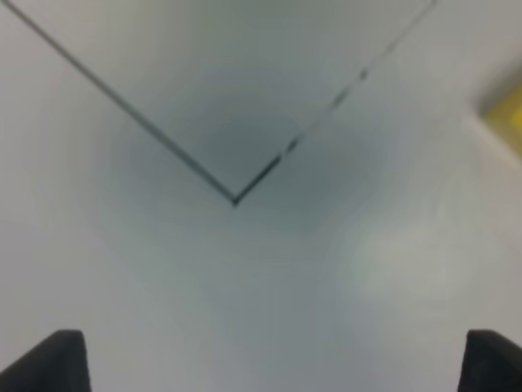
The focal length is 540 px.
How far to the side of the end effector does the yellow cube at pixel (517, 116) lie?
122 millimetres to the right
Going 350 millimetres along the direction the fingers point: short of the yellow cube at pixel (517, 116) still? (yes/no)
No
